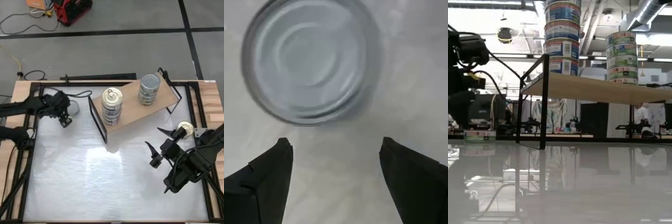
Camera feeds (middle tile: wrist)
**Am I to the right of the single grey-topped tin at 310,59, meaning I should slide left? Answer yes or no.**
Yes

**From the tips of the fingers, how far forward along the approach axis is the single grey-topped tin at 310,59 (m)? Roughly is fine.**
Roughly 0.06 meters.

